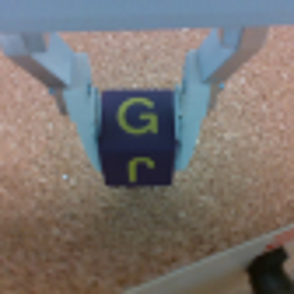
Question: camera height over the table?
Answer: 20.8 cm

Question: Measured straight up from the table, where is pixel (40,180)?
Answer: 0.0 cm

